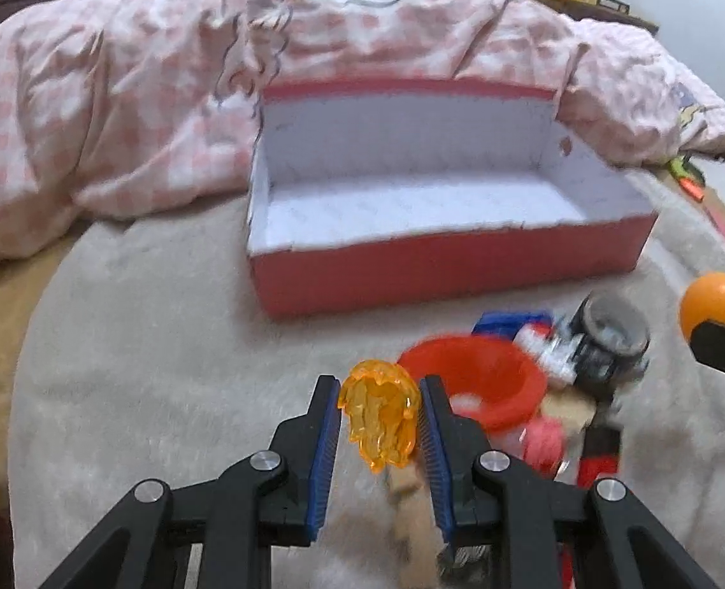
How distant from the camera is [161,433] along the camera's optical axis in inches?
6.54

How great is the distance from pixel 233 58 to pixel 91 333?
0.864ft

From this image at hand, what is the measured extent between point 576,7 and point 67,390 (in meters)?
2.75

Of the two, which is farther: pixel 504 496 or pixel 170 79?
pixel 170 79

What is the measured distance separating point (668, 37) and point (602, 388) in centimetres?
250.4

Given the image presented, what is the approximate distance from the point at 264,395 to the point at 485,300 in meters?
0.14

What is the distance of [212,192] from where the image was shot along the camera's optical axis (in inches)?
12.08

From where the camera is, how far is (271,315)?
21.8 centimetres

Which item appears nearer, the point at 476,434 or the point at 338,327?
the point at 476,434

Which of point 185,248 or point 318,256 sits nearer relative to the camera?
point 318,256

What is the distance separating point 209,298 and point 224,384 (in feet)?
0.22

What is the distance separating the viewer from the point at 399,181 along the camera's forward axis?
330mm

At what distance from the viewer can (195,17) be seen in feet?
0.88

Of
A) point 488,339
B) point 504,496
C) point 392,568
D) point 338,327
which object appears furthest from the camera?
point 338,327

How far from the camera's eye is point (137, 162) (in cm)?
28.4

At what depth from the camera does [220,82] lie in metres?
0.30

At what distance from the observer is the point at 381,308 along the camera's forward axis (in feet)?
0.74

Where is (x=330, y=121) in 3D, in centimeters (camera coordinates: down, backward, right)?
(-14.3, -30.2, -2.7)

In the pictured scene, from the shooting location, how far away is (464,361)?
0.619 ft

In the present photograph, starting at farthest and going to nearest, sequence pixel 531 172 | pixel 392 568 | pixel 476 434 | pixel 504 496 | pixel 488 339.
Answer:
pixel 531 172 → pixel 488 339 → pixel 392 568 → pixel 476 434 → pixel 504 496

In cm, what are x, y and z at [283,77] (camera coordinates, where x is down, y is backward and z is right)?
(-19.6, -31.0, -7.4)

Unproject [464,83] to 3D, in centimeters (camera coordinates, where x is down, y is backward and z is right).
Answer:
(-18.1, -29.1, 8.6)

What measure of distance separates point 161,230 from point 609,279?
1.134ft
